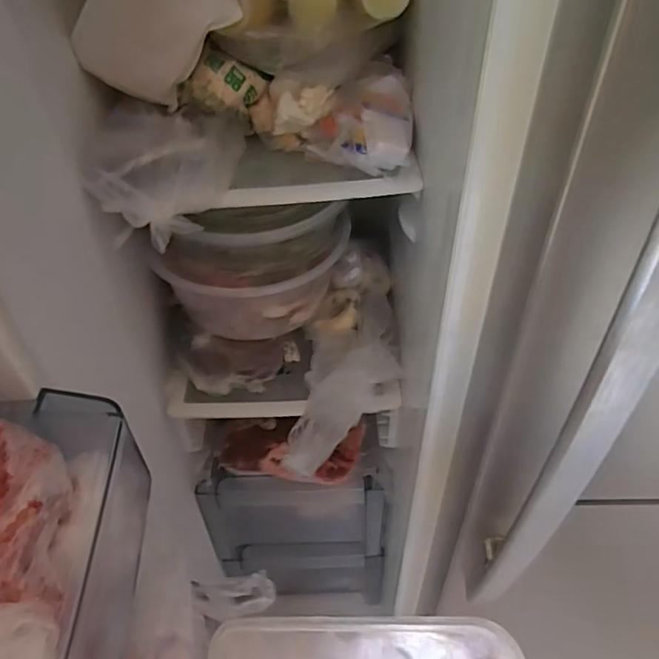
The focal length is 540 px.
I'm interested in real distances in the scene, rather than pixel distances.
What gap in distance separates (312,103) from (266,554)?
82.1 centimetres

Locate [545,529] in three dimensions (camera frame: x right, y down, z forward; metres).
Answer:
(0.161, 0.149, 0.404)

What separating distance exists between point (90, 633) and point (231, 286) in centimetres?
38.0

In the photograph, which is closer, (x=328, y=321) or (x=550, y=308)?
(x=550, y=308)

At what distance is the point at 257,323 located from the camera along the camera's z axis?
2.022 ft

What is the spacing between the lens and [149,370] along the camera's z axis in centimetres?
64.1

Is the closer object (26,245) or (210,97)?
(26,245)

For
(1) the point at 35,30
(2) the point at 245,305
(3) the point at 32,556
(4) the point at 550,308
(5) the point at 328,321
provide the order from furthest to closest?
(5) the point at 328,321 > (2) the point at 245,305 > (1) the point at 35,30 > (4) the point at 550,308 > (3) the point at 32,556

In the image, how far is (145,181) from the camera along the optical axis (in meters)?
0.477

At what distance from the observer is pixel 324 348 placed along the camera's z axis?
667 mm

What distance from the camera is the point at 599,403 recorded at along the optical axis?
28.4cm

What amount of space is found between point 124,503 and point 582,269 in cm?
30.1

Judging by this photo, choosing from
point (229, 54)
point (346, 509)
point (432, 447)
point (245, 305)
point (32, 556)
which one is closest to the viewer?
point (32, 556)

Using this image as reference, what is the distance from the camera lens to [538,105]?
0.974 feet

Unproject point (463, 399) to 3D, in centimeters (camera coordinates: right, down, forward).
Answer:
(11.6, 6.1, 46.8)

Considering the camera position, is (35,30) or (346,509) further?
(346,509)

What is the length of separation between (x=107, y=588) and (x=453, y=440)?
1.066 feet

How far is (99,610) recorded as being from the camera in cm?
27.5

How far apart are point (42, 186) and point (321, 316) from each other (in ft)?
1.171

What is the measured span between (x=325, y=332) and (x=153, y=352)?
211 mm

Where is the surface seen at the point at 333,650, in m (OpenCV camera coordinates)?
(0.002, 0.157, 0.264)

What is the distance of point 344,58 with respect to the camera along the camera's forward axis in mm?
488

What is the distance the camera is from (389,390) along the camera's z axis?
68.1cm
